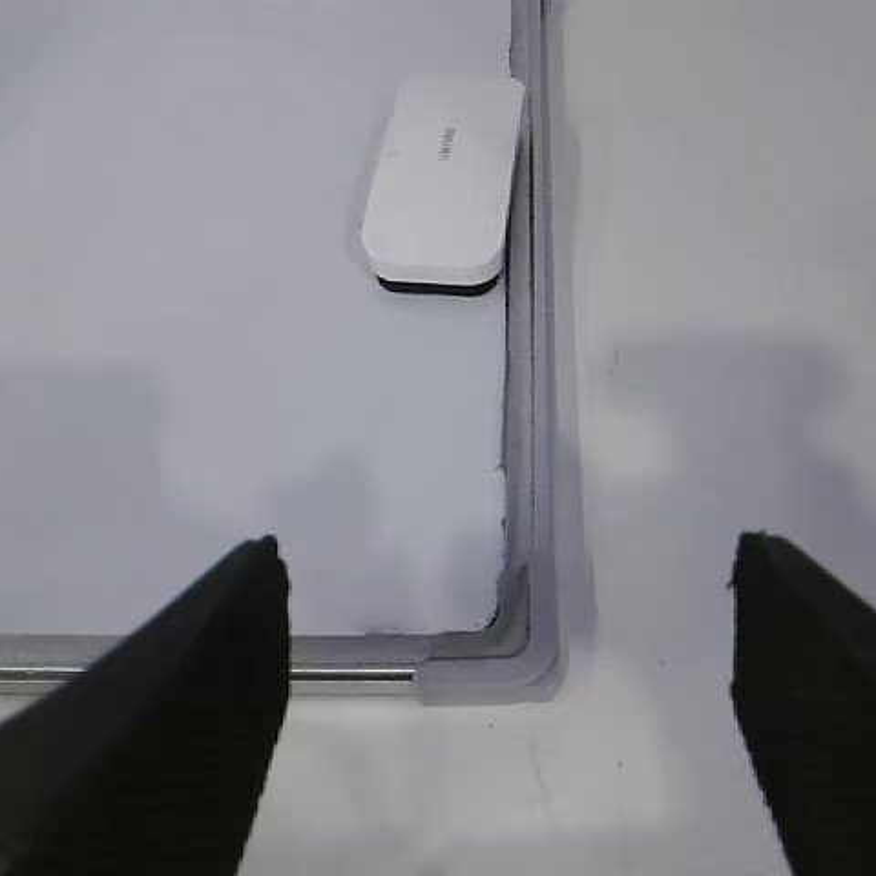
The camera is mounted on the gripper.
How far should the jaws open to grab the eraser at [449, 172], in cm? Reply in plain English.
Answer:
Around 6.3 cm, I'd say.
